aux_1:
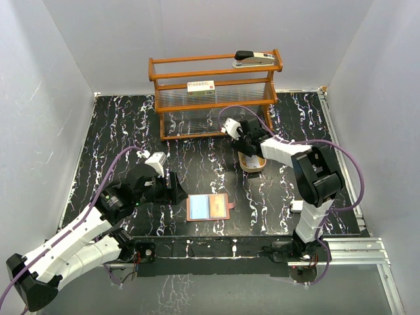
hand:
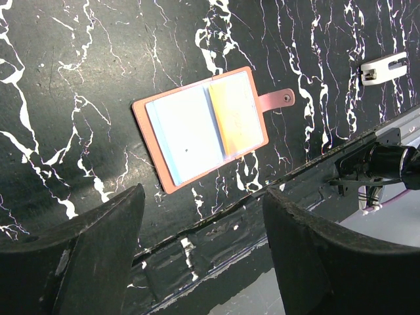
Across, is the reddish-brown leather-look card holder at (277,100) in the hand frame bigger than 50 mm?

yes

